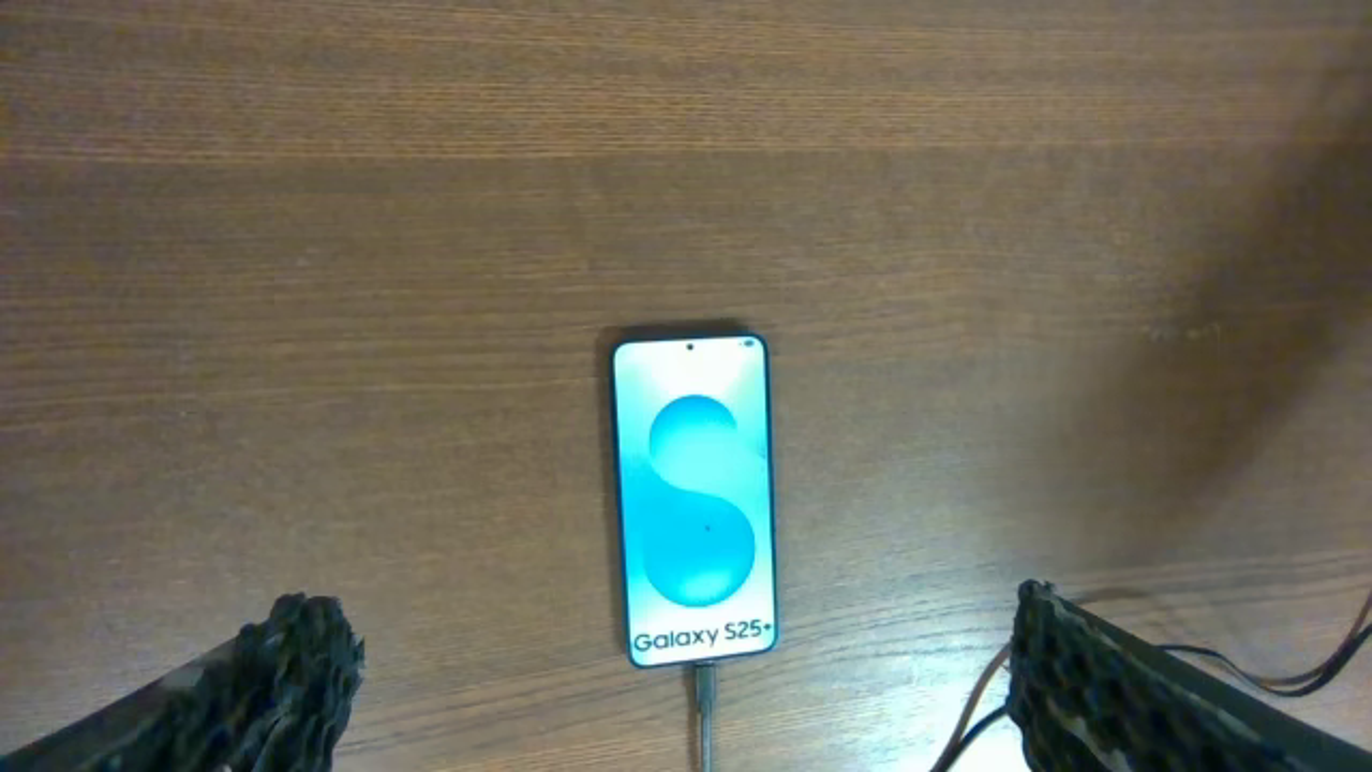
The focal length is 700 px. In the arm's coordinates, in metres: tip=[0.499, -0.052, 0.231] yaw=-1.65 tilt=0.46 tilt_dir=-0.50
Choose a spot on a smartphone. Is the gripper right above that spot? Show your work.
Smartphone: pixel (689, 382)
Spot straight below the gripper: (583, 440)
Error right in the image ≈ 0.049 m
Error up in the image ≈ 0.027 m
Image right, in the arm's axes = (cos(yaw), sin(yaw)) = (cos(-1.65), sin(-1.65)) = (-0.079, -0.997)
Image up, in the arm's axes = (-sin(yaw), cos(yaw)) = (0.997, -0.079)
Move = error right × image right + error up × image up = 0.049 × (-0.079, -0.997) + 0.027 × (0.997, -0.079) = (0.023, -0.051) m
Goal = tip + move = (0.499, -0.052) + (0.023, -0.051) = (0.522, -0.103) m
Length of the move = √(0.023² + (-0.051)²) = 0.056 m
Lined up (within 0.02 m)? 0.056 ≥ 0.02, so no
